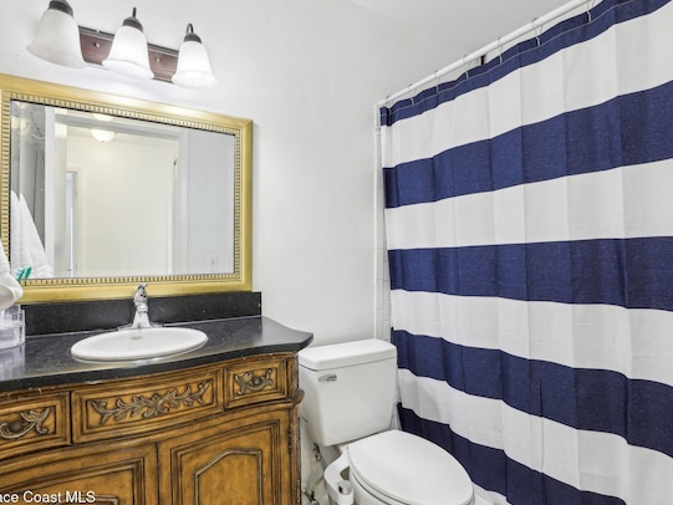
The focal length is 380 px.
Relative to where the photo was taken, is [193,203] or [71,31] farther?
[193,203]

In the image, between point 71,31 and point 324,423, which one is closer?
point 71,31

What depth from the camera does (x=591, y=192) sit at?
4.02 feet

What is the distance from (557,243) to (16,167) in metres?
1.81

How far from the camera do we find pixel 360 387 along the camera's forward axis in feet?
5.33

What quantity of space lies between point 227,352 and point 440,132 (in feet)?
4.26

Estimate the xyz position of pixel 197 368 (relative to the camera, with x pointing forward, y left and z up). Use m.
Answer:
(1.03, 0.38, -0.32)

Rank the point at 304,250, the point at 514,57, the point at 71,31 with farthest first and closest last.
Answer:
the point at 304,250
the point at 514,57
the point at 71,31

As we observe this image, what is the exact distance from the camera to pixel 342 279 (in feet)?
6.27

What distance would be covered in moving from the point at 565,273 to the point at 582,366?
0.99ft

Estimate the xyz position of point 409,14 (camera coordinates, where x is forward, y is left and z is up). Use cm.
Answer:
(207, -39, 127)

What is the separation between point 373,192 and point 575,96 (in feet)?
3.20

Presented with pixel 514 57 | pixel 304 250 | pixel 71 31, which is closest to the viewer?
pixel 71 31

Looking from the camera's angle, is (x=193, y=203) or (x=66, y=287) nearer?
(x=66, y=287)

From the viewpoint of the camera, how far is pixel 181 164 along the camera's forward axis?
4.98 ft

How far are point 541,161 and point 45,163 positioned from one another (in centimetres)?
170

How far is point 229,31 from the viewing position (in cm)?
161

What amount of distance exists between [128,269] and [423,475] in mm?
1275

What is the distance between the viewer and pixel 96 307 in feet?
4.30

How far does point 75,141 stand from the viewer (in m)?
1.32

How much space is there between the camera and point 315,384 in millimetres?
1534

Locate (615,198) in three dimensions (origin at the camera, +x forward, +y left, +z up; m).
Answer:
(1.16, -0.83, 0.16)

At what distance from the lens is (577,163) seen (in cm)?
125
